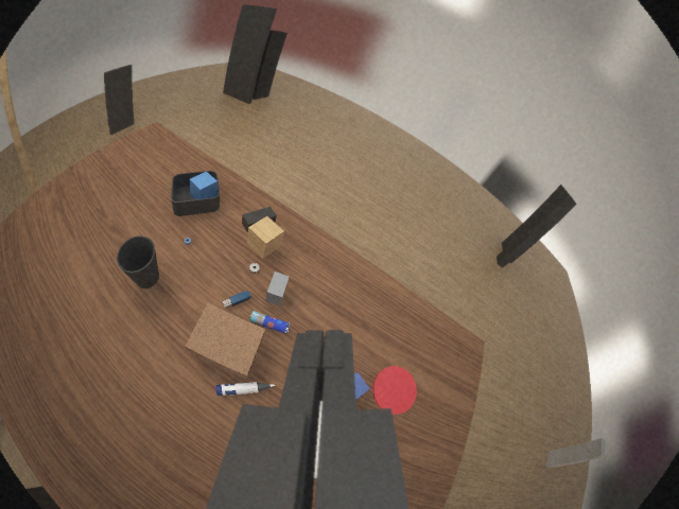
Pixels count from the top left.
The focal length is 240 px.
Tell me how far into the scene the box near column 225, row 340 sits, measured from the camera.
a: 69.0 cm b: 144.1 cm c: 300.8 cm d: 33.1 cm
d: 33.1 cm
Tell me how far into the scene the block near column 276, row 288 sits, measured from the camera.
a: 21.7 cm b: 42.7 cm c: 11.1 cm d: 5.6 cm
b: 42.7 cm
Tell me how far into the scene the gear near column 254, row 266 sits, measured from the camera.
a: 28.2 cm b: 79.6 cm c: 47.4 cm
c: 47.4 cm
Tell me how far into the scene the coaster near column 395, row 389 sits, measured from the camera.
a: 73.9 cm b: 42.1 cm
b: 42.1 cm
Tell me how far into the scene the marker near column 241, row 388 sits, measured from the camera.
a: 32.0 cm b: 59.6 cm c: 110.8 cm
a: 32.0 cm
Tell me how far into the scene the battery near column 270, row 322 sits, measured from the camera.
a: 57.0 cm b: 40.3 cm
b: 40.3 cm
